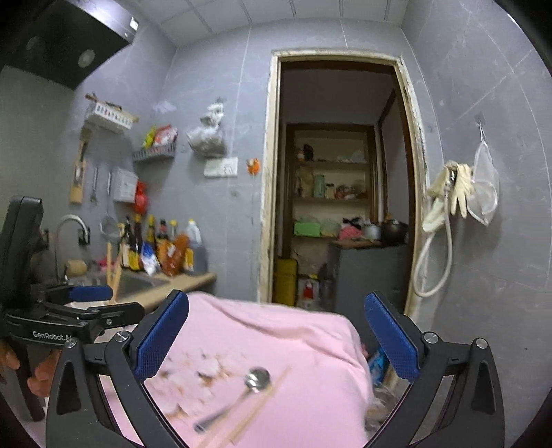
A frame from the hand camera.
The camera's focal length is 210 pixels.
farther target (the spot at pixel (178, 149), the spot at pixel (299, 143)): spot at pixel (299, 143)
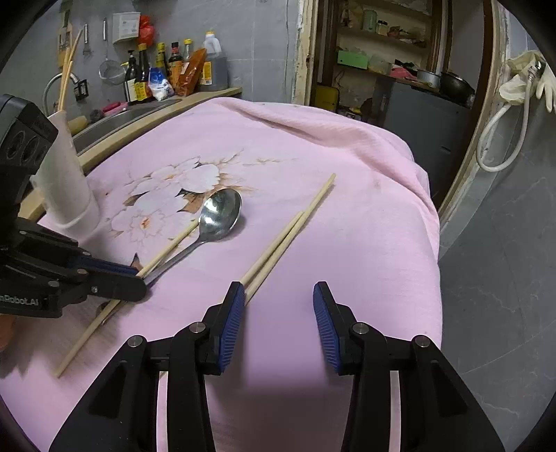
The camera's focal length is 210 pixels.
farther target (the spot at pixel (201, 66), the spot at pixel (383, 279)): spot at pixel (201, 66)
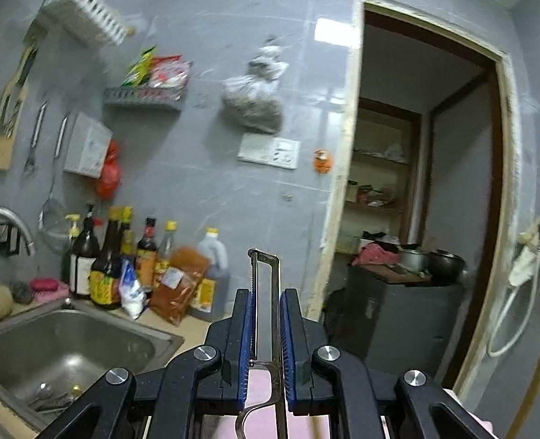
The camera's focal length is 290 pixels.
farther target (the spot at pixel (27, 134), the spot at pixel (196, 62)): spot at pixel (196, 62)
